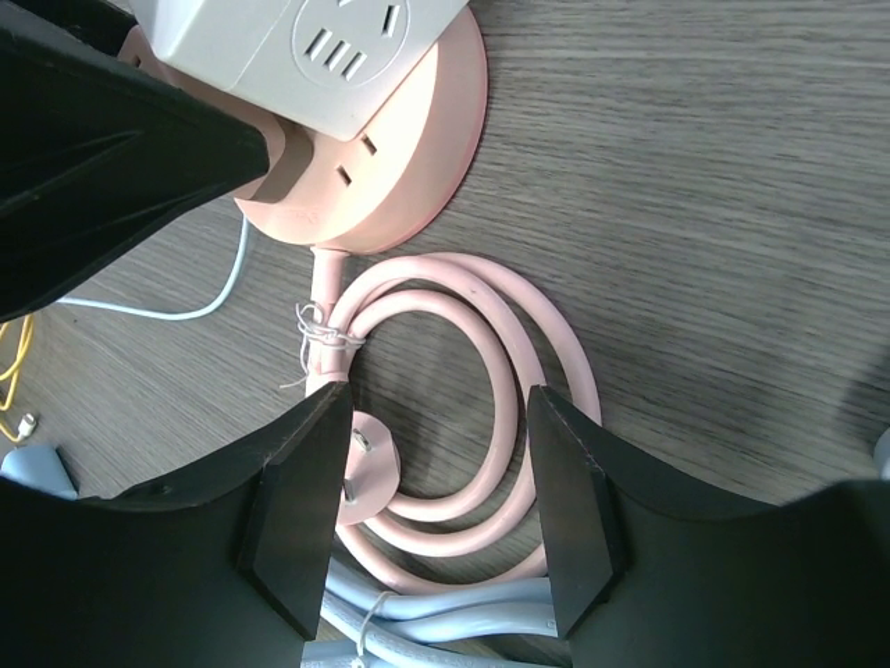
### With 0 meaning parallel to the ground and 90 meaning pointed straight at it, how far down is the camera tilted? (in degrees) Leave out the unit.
56

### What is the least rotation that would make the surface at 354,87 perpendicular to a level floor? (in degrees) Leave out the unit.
2

